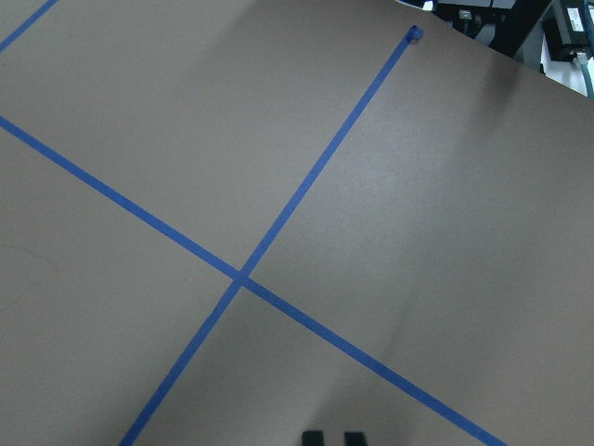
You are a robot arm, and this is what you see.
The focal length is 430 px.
- What distance is there between the surface at (48, 150) and the surface at (343, 83) (centimeters)? Answer in JSON.
- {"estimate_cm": 34.1}
- Which is closer to the camera if you compare the surface at (343, 83) and the surface at (208, 271)? Answer in JSON.
- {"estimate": "surface at (208, 271)"}
- I'd like the distance from the camera to the surface at (399, 328). Report lengths in centimeters. Answer in JSON.
- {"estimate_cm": 41.7}
- please estimate depth for the surface at (511, 131)
Report lengths in centimeters. Answer in JSON.
- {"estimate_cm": 49.4}
- how far between the surface at (381, 218) and the surface at (511, 131)
Report lengths in centimeters. Answer in JSON.
- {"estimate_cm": 19.1}
- Need depth of the surface at (96, 112) from the camera. Report lengths in centimeters. Answer in JSON.
- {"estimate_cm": 48.6}
- Work out how far the surface at (48, 150) is from the camera's viewpoint. Report lengths in centimeters. Answer in JSON.
- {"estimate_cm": 46.9}
